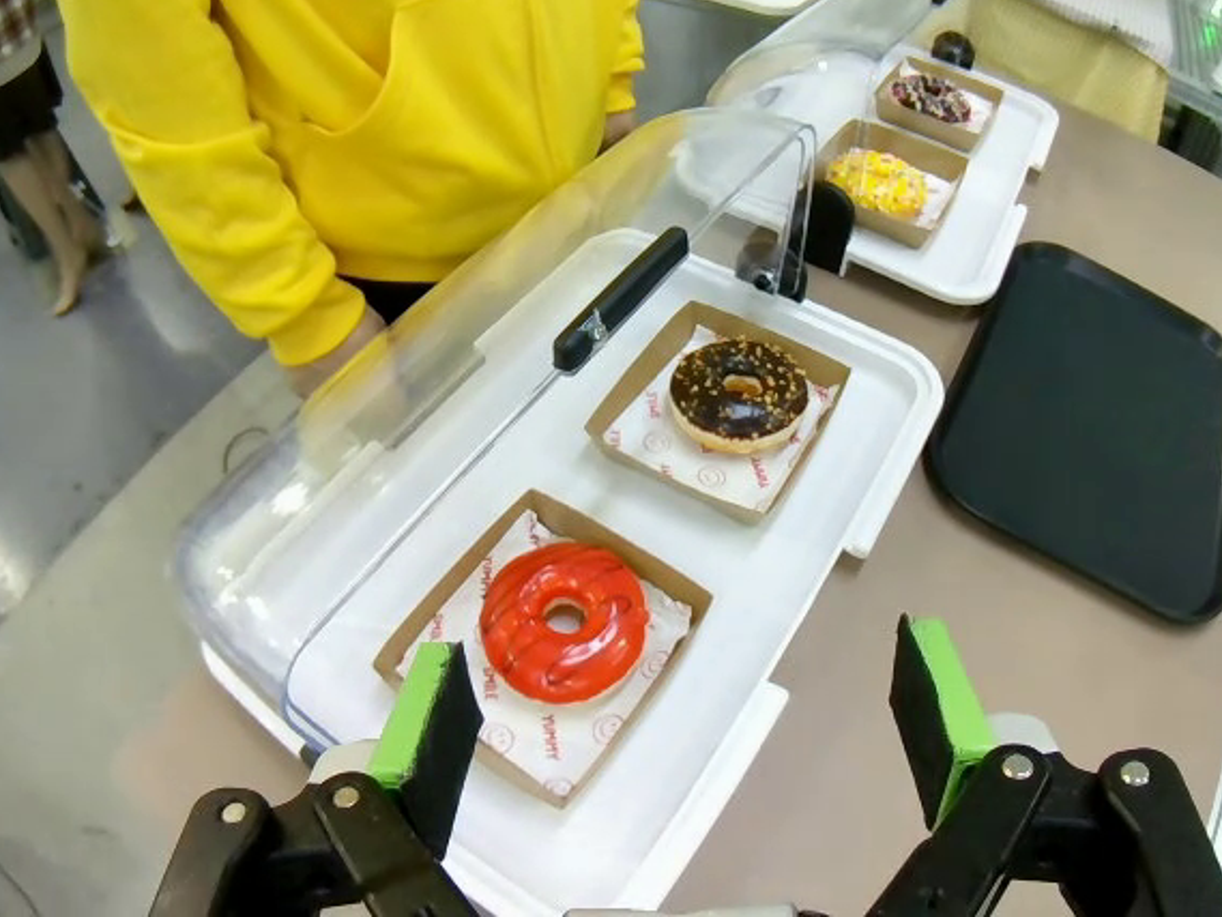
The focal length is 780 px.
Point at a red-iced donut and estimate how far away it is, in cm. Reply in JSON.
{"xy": [548, 664], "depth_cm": 38.4}
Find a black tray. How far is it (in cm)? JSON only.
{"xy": [1087, 434], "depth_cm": 52.8}
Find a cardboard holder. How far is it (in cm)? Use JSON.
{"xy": [825, 370], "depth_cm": 53.9}
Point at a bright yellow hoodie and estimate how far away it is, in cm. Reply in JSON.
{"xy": [338, 78], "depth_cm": 47.2}
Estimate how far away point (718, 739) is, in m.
0.389
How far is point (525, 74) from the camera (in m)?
0.553
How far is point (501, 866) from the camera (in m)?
0.348
